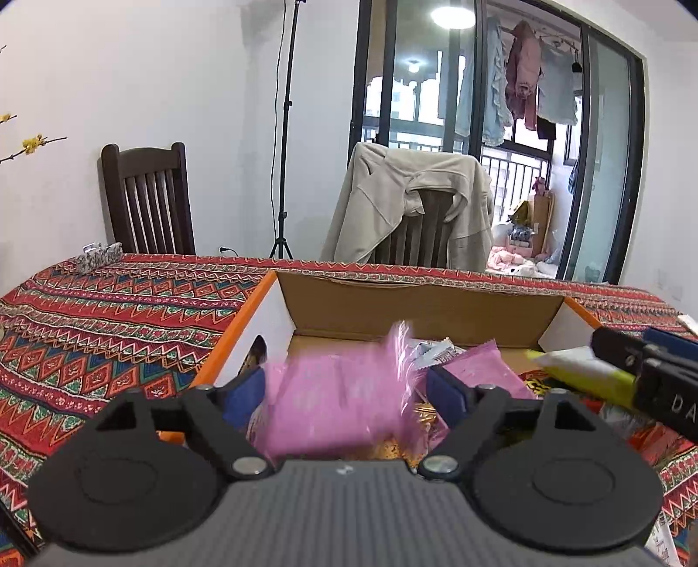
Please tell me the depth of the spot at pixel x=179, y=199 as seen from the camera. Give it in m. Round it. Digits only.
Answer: 0.92
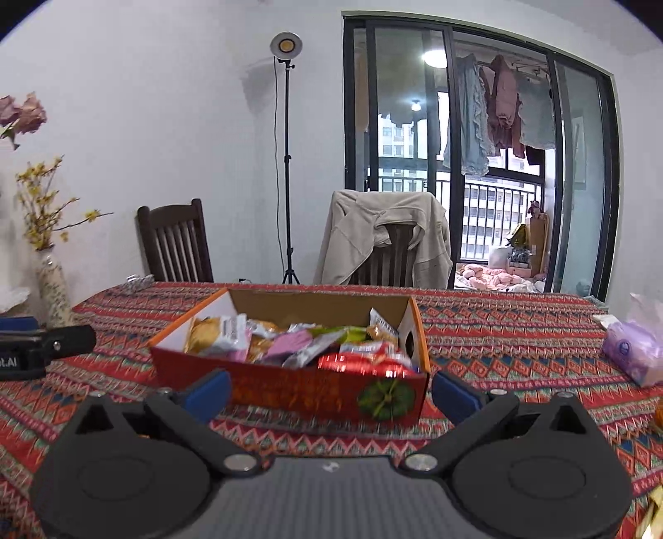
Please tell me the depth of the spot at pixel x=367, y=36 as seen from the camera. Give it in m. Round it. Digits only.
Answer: 1.56
